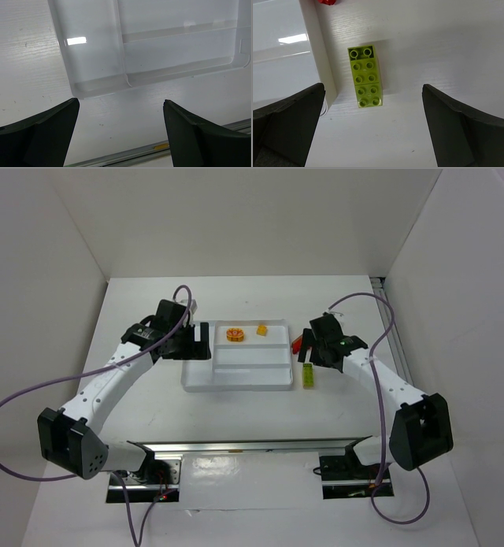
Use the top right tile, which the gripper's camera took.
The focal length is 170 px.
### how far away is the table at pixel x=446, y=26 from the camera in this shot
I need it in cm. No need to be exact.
23 cm.

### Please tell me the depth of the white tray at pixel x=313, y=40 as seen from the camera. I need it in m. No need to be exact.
0.21 m.

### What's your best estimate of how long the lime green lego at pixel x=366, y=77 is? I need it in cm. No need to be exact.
8 cm.

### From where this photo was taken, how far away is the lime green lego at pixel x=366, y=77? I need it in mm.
210 mm.

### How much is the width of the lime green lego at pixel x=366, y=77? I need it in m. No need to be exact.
0.03 m.

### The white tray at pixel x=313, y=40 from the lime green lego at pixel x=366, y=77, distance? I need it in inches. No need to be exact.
3 in.

